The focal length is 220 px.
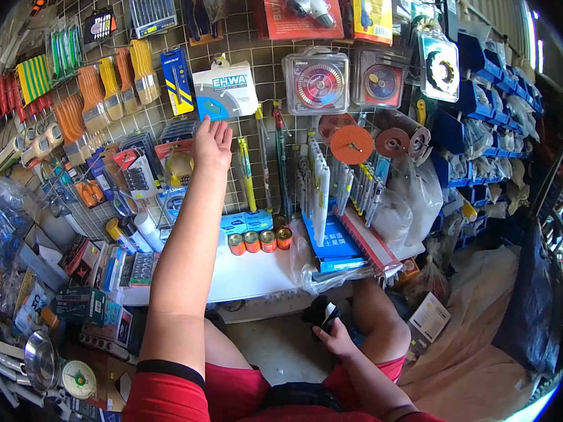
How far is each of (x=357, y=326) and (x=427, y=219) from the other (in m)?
0.449

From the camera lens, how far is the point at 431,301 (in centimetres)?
59.2

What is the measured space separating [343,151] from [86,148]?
26.86 inches

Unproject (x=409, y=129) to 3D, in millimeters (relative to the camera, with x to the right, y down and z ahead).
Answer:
(347, -220, 483)

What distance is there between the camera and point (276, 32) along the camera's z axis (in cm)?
25.9

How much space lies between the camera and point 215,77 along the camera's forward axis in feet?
1.351

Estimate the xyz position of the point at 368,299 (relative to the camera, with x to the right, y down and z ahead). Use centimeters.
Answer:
(30.7, 30.6, 66.9)

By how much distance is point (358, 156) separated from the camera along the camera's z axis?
50.9 cm

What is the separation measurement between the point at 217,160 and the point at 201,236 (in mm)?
136

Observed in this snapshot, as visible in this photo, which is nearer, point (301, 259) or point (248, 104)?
point (248, 104)

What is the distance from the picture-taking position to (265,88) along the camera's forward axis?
50.6 cm

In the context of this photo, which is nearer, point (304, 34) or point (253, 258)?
point (304, 34)

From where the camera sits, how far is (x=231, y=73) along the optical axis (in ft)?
1.357

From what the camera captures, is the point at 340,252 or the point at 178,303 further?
the point at 340,252

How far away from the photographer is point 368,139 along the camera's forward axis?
1.551 feet

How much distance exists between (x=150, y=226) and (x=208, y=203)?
0.474 meters

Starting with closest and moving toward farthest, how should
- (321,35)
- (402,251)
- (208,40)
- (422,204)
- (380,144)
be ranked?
(321,35)
(208,40)
(380,144)
(422,204)
(402,251)

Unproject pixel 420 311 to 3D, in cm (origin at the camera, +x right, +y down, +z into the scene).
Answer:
(49.6, 34.8, 58.9)

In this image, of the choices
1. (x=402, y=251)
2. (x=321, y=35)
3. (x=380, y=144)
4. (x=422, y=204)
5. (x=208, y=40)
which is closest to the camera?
(x=321, y=35)

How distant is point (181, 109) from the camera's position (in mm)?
447

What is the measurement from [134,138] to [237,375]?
2.165ft

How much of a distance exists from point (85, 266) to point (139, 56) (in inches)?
29.54

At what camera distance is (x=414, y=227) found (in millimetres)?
684
